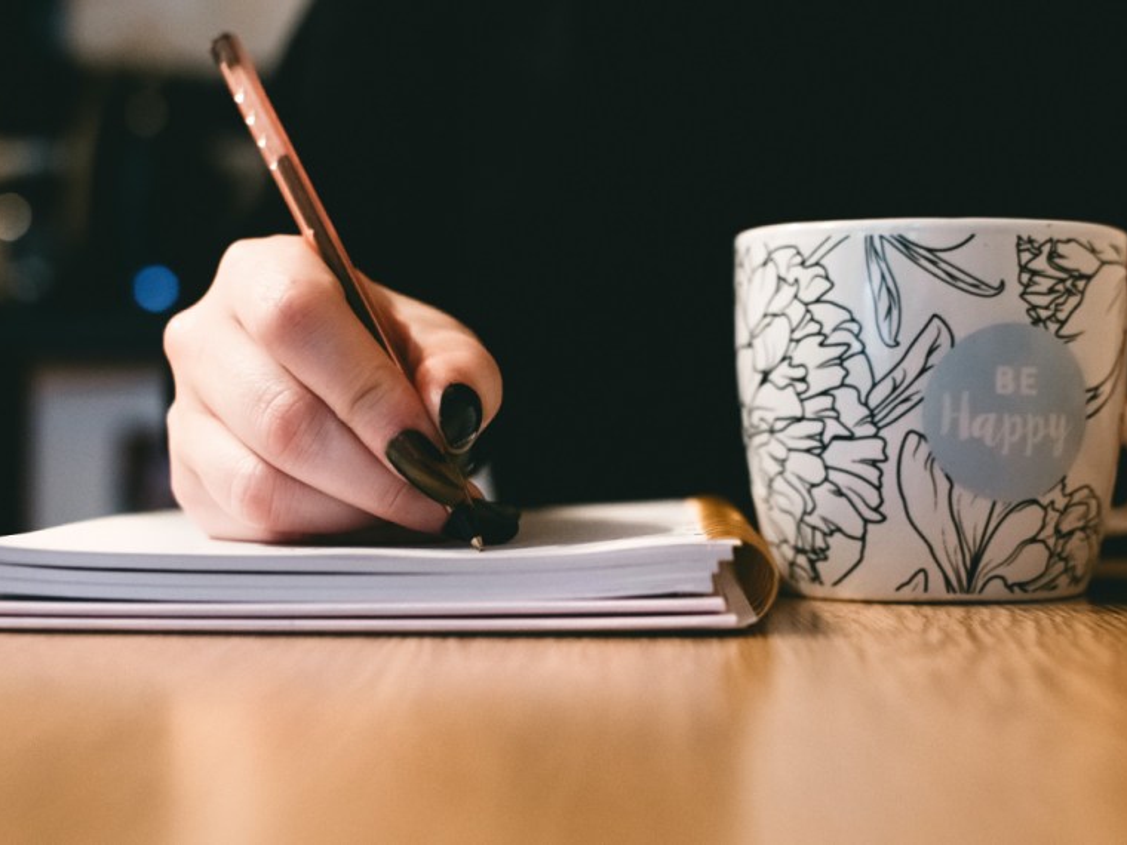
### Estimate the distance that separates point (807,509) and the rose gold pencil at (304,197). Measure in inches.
around 5.5 in

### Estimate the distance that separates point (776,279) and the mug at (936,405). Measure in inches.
around 1.9 in

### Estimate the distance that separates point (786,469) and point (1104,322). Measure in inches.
around 3.2 in

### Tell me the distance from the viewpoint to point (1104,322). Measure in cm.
around 42.1 cm

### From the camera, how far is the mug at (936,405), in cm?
around 41.0 cm

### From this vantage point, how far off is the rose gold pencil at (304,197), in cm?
around 41.5 cm

